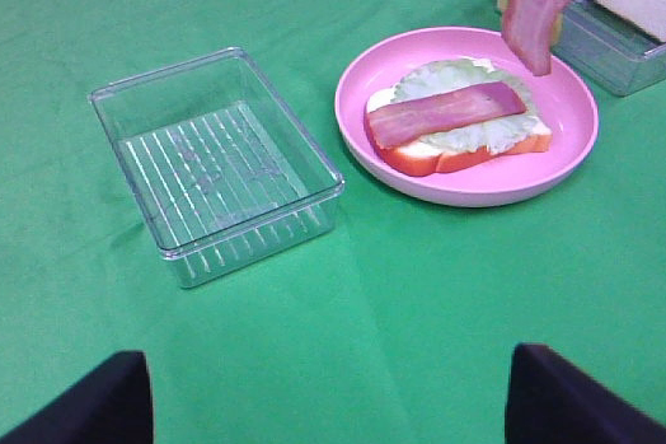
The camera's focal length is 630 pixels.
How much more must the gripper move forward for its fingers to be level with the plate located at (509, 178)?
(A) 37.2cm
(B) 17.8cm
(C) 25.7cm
A
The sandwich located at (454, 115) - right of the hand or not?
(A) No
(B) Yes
B
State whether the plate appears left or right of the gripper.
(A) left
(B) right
B
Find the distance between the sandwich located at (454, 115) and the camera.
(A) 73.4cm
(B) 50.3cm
B
